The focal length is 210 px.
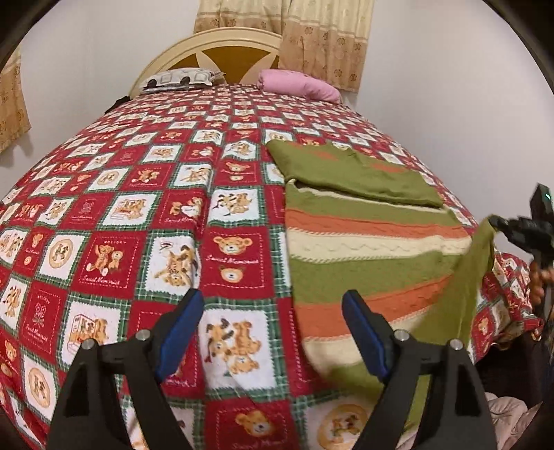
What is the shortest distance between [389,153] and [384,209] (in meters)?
0.412

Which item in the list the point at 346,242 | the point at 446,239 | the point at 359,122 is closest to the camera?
the point at 346,242

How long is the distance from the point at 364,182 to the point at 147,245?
0.348 m

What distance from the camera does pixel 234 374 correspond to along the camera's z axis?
136mm

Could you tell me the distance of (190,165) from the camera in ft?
1.155

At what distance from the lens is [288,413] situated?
122 millimetres

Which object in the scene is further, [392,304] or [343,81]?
[343,81]

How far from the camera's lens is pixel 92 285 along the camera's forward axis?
162 millimetres

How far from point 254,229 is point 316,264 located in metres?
0.083

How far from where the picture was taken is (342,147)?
0.523 meters

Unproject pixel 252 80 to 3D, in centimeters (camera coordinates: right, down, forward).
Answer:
(-14.5, -123.8, 135.6)

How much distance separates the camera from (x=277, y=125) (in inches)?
22.47

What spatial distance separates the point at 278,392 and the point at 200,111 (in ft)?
2.677

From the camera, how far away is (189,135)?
440mm

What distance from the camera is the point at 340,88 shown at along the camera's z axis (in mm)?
1415

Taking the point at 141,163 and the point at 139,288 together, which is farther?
the point at 141,163

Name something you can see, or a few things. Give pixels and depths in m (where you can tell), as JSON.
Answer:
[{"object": "green sleeve", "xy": [460, 287]}, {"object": "pink pillow", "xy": [297, 85], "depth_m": 1.052}, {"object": "small knitted sweater", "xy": [366, 242], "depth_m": 0.243}, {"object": "cream headboard", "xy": [221, 44]}, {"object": "patterned pillow", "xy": [180, 78], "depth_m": 1.020}]

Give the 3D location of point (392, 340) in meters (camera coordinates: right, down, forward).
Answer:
(0.047, 0.040, 0.066)
